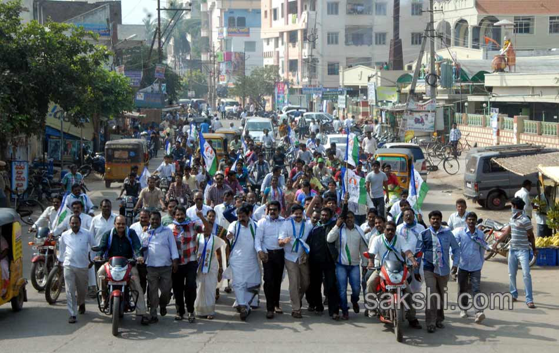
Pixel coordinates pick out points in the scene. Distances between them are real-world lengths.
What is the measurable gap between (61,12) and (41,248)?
168ft

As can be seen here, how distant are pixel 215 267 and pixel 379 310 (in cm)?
222

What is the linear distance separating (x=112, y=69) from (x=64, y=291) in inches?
1330

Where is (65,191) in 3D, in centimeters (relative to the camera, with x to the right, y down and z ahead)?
(-537, 38, 1972)

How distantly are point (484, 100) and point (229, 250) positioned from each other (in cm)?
3225

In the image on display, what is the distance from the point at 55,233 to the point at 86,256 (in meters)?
1.55

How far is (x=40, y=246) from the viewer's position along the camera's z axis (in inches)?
460

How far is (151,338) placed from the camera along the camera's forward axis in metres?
9.41

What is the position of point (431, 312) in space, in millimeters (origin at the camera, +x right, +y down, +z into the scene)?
(1858, 1657, 9602)

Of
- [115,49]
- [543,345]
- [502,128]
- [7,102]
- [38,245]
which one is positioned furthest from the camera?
[115,49]

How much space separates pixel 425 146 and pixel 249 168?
16.1 m

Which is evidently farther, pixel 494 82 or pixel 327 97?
pixel 327 97

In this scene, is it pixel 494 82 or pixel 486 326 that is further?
pixel 494 82

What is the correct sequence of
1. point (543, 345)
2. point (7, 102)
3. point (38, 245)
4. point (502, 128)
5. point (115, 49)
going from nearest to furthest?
1. point (543, 345)
2. point (38, 245)
3. point (7, 102)
4. point (502, 128)
5. point (115, 49)

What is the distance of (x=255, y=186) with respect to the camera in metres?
19.5

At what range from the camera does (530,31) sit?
57.5 m

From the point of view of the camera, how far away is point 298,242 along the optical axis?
1030cm

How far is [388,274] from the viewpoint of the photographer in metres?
9.48

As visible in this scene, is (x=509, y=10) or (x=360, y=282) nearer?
(x=360, y=282)

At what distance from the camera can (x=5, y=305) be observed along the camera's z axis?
444 inches

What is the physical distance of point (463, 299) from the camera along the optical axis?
1034 centimetres

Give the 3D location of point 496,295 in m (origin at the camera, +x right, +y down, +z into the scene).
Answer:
(3.16, 1.73, 11.44)

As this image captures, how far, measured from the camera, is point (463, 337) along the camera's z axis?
9414 millimetres
